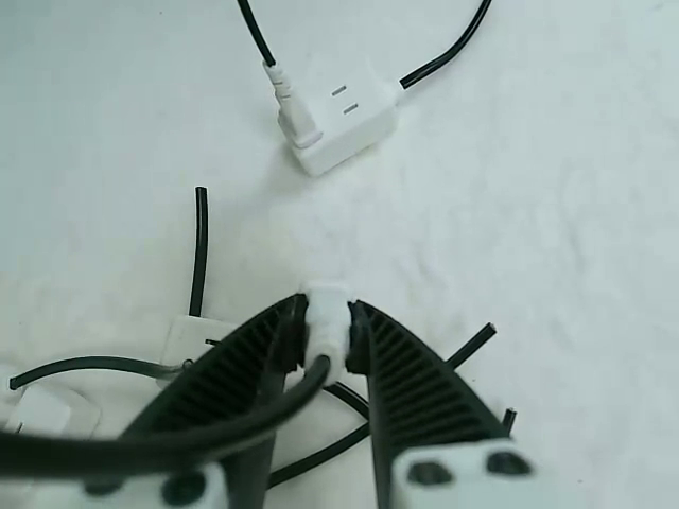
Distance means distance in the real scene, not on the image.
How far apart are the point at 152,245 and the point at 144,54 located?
0.408ft

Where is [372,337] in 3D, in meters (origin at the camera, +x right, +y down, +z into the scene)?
(0.005, 0.021, 0.120)

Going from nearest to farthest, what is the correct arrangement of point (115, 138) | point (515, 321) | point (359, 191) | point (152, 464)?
point (152, 464) → point (515, 321) → point (359, 191) → point (115, 138)

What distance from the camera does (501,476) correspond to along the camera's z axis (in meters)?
0.076

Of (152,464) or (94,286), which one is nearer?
(152,464)

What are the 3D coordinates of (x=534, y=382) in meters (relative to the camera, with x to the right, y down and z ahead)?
(0.064, 0.045, 0.169)

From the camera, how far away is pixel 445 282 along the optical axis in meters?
0.189

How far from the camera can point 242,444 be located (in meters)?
0.083

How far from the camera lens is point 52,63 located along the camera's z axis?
0.998 ft

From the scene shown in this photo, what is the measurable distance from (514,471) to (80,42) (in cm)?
34.4

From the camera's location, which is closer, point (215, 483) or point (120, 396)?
point (215, 483)

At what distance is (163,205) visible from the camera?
24.1 cm

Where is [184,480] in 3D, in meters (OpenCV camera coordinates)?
(-0.026, 0.035, 0.073)

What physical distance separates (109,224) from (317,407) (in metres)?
0.148

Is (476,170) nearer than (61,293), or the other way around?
(476,170)

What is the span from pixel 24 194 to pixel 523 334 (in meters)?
0.274

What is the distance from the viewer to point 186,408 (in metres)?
0.092

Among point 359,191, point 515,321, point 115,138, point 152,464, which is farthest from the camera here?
point 115,138

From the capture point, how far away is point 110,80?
283 millimetres

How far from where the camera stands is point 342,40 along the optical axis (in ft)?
0.797

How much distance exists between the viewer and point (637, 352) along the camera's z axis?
163 mm

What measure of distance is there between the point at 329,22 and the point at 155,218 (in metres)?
0.134

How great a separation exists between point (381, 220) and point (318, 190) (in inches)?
1.35
